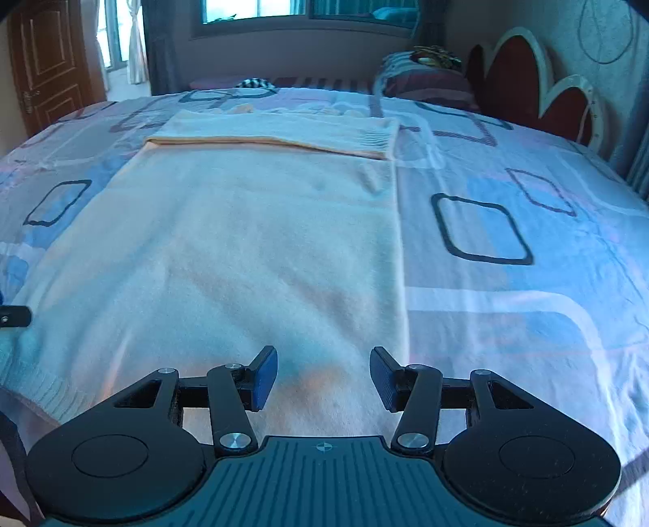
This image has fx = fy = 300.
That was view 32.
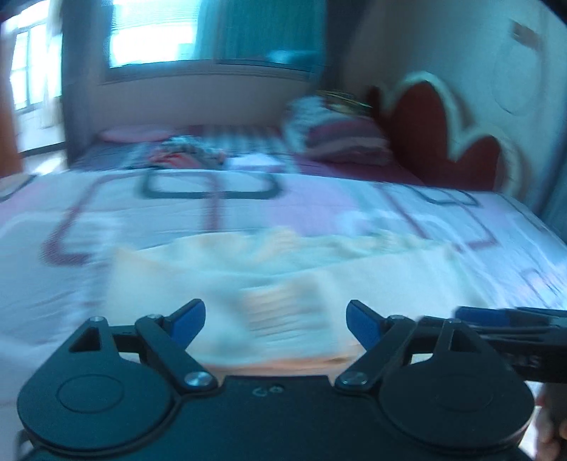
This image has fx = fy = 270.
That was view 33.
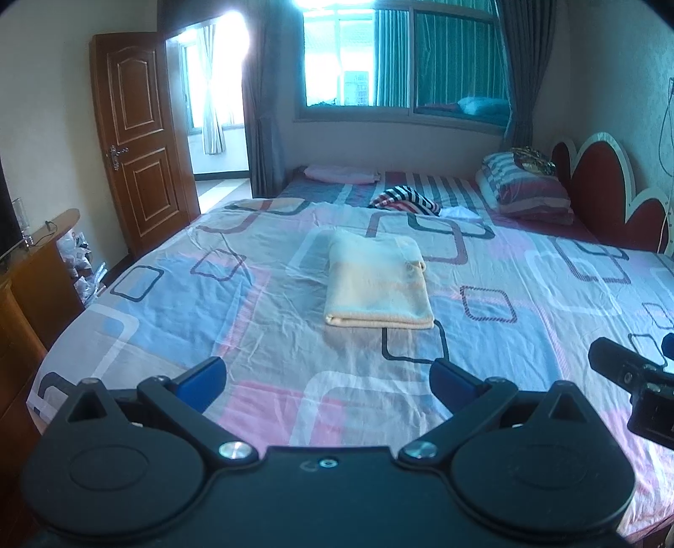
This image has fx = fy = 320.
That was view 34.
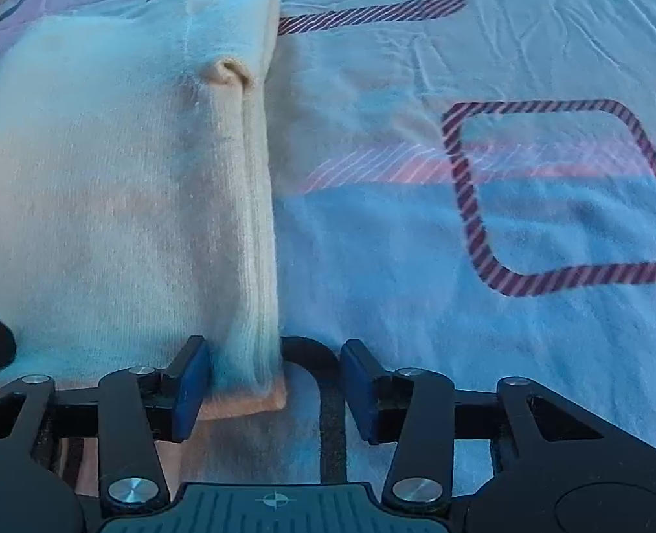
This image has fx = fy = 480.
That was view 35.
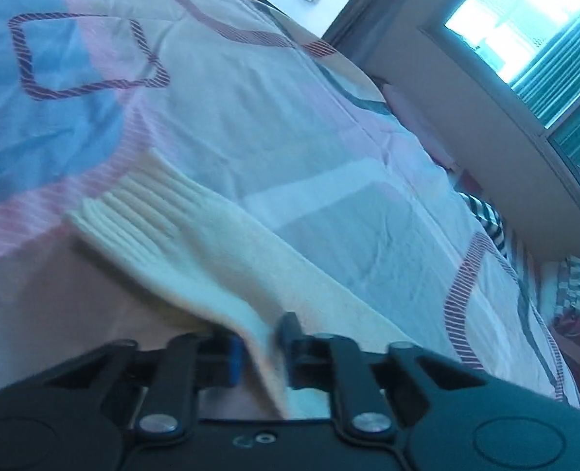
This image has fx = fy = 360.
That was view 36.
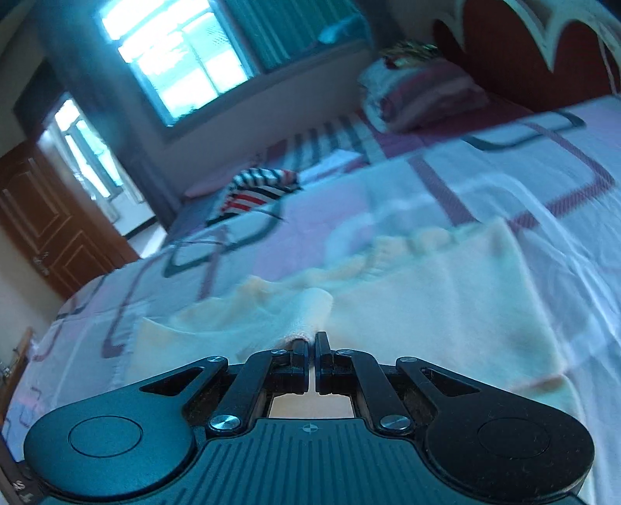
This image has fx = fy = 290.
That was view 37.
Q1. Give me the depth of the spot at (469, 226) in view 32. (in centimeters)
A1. Approximately 28.1 cm

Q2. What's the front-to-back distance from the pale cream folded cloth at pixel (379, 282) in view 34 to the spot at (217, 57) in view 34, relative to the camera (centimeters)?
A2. Approximately 248.3 cm

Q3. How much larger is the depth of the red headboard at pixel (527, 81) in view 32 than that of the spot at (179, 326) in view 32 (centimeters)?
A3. Approximately 72.6 cm

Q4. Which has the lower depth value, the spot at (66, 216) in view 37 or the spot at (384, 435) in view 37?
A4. The spot at (384, 435) in view 37

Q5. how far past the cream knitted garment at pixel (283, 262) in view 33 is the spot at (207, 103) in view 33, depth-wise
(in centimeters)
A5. Approximately 133.9 cm

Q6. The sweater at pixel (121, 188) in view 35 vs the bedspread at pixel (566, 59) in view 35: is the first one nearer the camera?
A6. Yes

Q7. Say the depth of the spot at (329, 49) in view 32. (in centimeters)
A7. Approximately 161.2 cm

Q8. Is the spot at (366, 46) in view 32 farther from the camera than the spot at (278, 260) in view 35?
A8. Yes

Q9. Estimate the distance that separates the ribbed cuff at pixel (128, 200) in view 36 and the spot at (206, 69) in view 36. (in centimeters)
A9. Approximately 16.3 cm

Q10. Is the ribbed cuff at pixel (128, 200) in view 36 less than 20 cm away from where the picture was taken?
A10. Yes

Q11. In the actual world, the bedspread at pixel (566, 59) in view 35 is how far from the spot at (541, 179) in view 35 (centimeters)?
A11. Approximately 9.1 cm

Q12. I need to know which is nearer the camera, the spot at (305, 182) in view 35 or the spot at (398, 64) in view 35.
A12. The spot at (305, 182) in view 35

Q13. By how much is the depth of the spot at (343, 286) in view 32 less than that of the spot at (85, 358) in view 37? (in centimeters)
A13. 18.2 cm

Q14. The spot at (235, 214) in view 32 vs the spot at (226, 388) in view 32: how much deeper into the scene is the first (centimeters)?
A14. Approximately 18.7 cm

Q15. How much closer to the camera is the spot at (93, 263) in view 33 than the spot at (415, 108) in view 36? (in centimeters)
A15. 139.4 cm

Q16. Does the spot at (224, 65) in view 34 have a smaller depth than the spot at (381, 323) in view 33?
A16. No

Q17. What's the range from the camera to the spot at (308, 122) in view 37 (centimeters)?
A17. Approximately 170.1 cm

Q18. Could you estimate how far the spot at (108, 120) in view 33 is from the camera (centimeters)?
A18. Approximately 148.5 cm

